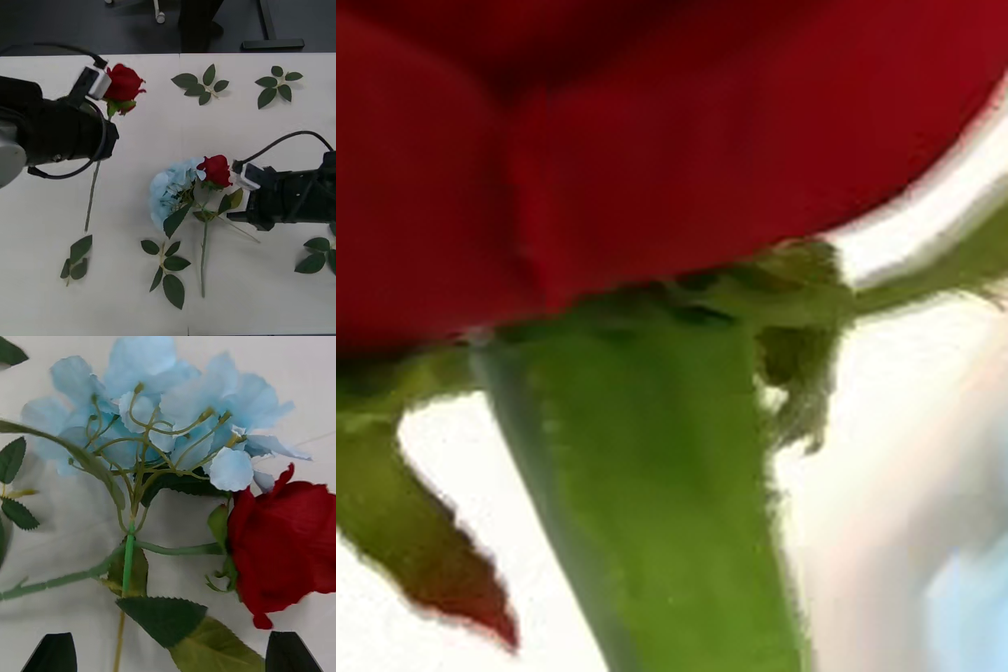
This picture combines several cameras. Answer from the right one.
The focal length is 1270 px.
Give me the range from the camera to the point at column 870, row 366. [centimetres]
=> 32.3
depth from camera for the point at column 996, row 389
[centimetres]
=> 32.7
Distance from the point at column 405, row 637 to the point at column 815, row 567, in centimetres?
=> 9.7
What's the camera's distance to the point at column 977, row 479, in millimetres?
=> 323
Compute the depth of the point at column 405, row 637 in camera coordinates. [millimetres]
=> 297
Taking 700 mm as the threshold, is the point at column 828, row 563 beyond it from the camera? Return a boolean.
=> False
